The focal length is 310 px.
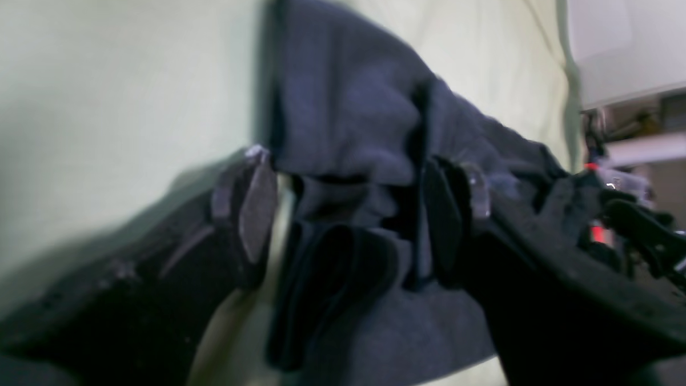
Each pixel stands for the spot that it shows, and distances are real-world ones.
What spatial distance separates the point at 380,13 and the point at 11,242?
170mm

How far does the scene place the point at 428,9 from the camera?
0.195 metres

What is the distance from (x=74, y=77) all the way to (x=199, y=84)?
1.20 inches

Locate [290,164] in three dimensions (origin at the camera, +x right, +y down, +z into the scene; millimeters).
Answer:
(-18, -10, 107)

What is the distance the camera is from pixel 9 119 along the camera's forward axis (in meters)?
0.073

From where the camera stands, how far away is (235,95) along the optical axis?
0.109 metres

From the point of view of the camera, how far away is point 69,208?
3.10 inches

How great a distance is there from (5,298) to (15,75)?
0.052 metres

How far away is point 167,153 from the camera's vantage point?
0.094m

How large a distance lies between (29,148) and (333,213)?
8.5cm

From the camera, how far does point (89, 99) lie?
8.3 cm

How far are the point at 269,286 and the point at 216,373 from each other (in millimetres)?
30

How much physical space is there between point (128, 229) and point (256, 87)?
0.197 feet

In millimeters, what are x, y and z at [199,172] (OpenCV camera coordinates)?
(-45, -6, 99)

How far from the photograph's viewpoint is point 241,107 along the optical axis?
0.359 feet

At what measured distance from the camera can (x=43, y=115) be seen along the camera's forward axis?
7.7 cm

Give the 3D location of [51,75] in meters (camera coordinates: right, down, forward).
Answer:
(-0.072, -0.029, 0.078)

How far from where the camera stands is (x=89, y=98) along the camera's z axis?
83mm

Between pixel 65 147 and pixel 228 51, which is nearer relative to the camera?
pixel 65 147
